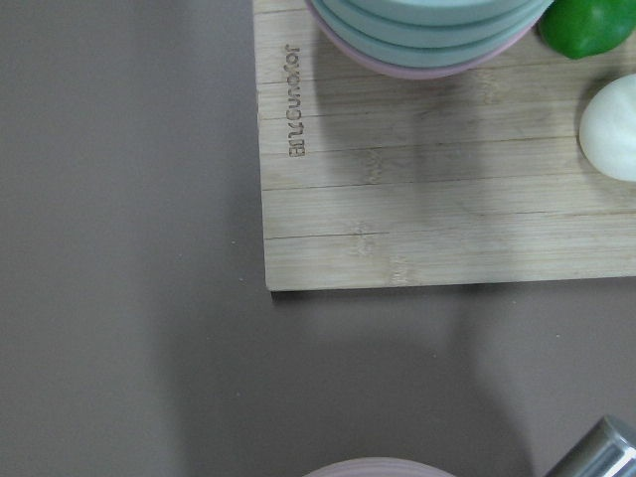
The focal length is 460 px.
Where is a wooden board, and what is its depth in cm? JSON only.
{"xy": [455, 179], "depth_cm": 28.4}
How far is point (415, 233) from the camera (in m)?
0.286
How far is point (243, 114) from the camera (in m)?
0.304
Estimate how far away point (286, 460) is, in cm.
30.7
